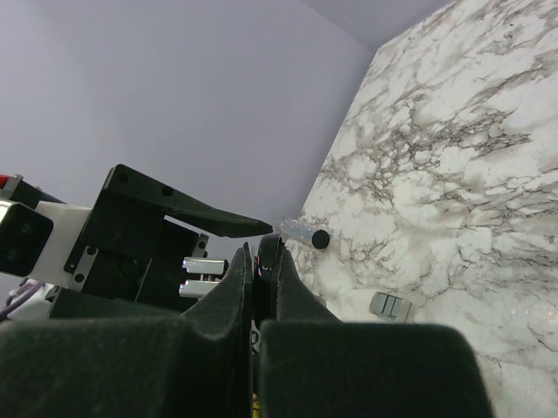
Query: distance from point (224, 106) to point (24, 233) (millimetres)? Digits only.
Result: 671
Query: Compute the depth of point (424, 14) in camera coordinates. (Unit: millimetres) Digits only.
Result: 719
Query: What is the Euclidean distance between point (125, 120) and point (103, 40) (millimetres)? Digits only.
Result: 177
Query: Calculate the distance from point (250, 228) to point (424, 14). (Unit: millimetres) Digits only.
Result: 720
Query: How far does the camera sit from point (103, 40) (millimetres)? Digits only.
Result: 747
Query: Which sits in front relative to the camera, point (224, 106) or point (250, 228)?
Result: point (250, 228)
